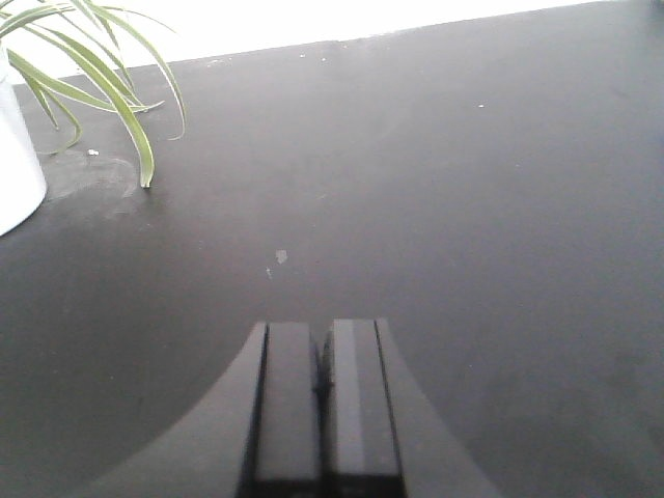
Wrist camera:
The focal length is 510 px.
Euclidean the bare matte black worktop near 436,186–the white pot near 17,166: 35 centimetres
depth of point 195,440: 8 centimetres
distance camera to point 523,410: 24 centimetres
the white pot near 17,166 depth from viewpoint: 43 centimetres
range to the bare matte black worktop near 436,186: 40 centimetres
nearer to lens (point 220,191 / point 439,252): point 439,252
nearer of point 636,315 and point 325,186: point 636,315
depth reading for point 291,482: 8 centimetres
